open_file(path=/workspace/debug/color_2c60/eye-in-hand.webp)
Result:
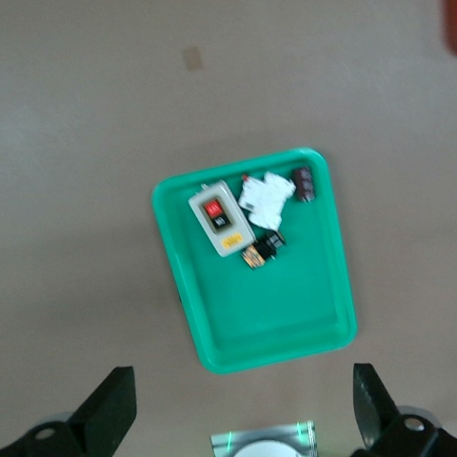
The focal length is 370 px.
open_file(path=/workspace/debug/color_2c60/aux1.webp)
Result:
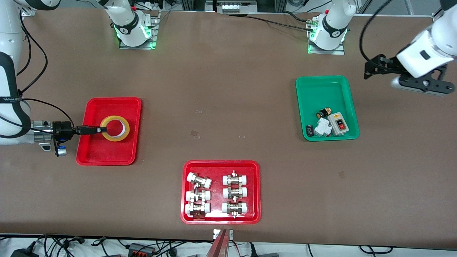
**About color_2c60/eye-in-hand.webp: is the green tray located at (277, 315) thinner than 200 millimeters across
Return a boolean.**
False

